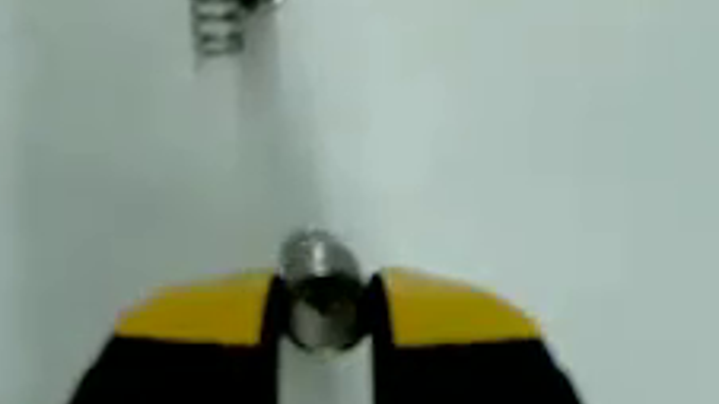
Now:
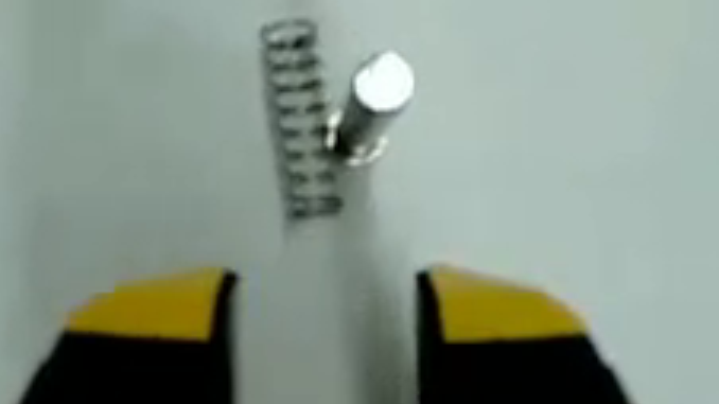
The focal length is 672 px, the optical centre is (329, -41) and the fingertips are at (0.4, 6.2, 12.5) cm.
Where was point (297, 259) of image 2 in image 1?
[205, 94]
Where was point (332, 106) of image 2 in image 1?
out of view
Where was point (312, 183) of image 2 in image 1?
[218, 22]
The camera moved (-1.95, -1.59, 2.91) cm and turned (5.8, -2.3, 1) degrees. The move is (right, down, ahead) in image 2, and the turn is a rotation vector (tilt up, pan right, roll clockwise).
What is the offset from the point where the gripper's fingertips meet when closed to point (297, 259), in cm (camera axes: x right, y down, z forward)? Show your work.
In image 1: (205, 94)
Lens distortion: too large to triangulate
Estimated depth ≈ 16.0 cm
Right of the camera ≈ -0.8 cm
Down from the camera ≈ 7.7 cm
Offset = (right, down, depth) − fingertips = (-0.8, 7.7, 16.0) − (0.4, 6.2, 12.5) = (-1.2, 1.5, 3.5) cm
Between the fingers? no
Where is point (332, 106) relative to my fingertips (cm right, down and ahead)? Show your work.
In image 1: out of view, so can't triangulate
Estimated depth ≈ 17.9 cm
Right of the camera = (x − centre x) × depth / focal length = (332 − 329) × 17.9 / 672 = 0.1 cm
Down from the camera = (y − centre y) × depth / focal length = (106 − (-41)) × 17.9 / 672 = 3.9 cm
Offset = (right, down, depth) − fingertips = (0.1, 3.9, 17.9) − (0.4, 6.2, 12.5) = (-0.3, -2.3, 5.4) cm
Between the fingers? no
